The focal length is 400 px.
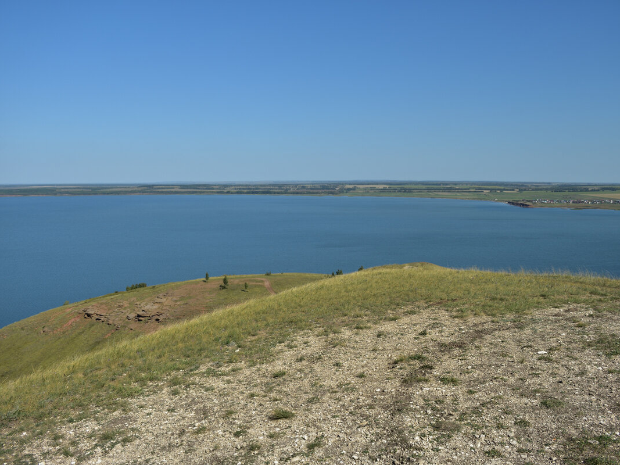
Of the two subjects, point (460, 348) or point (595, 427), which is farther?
point (460, 348)

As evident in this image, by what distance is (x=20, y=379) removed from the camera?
48.2 feet

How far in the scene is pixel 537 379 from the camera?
11.4 metres

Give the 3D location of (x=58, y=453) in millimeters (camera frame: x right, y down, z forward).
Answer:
(-5930, 5215, 9472)

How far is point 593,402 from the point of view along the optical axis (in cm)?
979

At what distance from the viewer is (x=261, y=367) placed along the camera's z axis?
1431 cm

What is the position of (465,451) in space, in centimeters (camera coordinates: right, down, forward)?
(330, 467, 832)

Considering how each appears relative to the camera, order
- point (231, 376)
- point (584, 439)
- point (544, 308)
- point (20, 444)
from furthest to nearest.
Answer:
point (544, 308) > point (231, 376) > point (20, 444) > point (584, 439)

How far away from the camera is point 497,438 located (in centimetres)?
865

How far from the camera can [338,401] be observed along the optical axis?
11.1 meters

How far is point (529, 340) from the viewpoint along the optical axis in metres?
14.6

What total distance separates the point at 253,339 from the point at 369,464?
33.6 ft

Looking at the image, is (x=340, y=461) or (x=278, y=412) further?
(x=278, y=412)

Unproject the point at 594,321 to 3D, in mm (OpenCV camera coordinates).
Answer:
(11770, 3691, 16052)

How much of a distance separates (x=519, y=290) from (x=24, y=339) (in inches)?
1528

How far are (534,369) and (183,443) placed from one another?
407 inches

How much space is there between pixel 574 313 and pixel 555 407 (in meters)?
9.82

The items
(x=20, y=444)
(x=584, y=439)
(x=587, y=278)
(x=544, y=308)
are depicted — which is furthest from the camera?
(x=587, y=278)

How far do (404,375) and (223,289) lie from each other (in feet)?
96.1

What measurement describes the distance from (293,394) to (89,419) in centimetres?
565

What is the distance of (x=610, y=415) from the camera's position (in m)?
9.17

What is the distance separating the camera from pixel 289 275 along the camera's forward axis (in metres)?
48.3

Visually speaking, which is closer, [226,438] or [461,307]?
[226,438]
